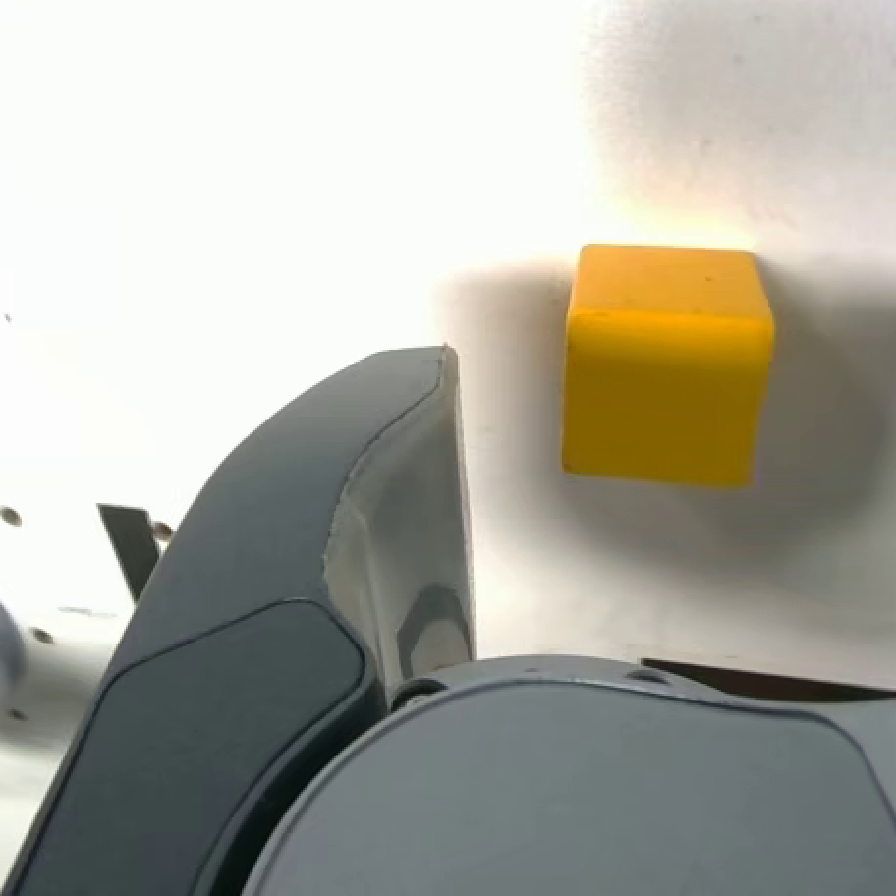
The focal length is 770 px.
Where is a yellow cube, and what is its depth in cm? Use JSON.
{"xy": [669, 362], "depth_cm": 15.3}
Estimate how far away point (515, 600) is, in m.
0.25
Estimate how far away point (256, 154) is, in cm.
19.1
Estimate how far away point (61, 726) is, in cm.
35.7
